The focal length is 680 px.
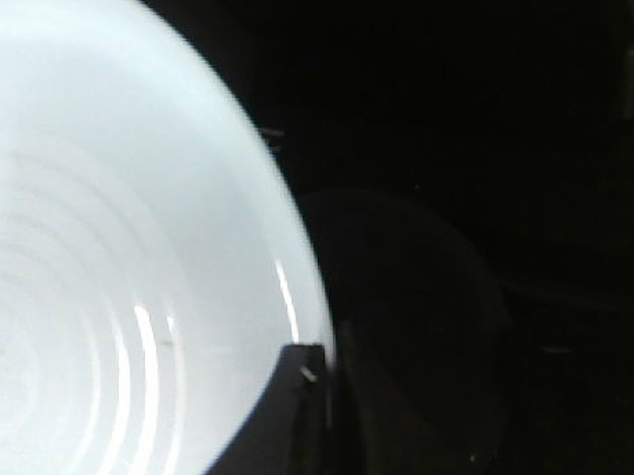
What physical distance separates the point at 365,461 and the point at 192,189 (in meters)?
0.07

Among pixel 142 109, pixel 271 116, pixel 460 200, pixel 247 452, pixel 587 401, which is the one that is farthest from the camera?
pixel 271 116

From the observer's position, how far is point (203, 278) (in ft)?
0.44

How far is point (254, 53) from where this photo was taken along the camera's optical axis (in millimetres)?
268

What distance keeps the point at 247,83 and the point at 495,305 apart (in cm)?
12.8

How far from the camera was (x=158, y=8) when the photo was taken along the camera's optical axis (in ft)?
0.95

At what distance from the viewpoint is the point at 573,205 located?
216mm

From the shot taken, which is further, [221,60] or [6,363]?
[221,60]

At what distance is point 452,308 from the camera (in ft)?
0.74

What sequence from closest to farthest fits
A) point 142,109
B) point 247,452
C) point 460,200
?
1. point 247,452
2. point 142,109
3. point 460,200

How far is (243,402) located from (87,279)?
0.138 feet

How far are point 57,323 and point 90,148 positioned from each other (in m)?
0.04

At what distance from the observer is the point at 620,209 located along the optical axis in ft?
0.69

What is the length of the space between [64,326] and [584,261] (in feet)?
0.50

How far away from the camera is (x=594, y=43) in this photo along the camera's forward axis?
8.66 inches

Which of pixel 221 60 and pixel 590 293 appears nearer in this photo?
pixel 590 293

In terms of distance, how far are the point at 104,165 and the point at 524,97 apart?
14.7 centimetres

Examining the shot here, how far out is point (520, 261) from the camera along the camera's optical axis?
0.720 ft

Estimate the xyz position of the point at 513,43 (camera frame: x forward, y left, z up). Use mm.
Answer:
(230, -67, 66)

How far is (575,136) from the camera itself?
218mm

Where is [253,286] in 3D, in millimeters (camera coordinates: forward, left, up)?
(126, 12, -9)

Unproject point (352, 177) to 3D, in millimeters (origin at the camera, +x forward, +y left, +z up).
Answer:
(244, -13, 22)

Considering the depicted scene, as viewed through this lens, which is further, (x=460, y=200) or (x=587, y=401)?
(x=460, y=200)
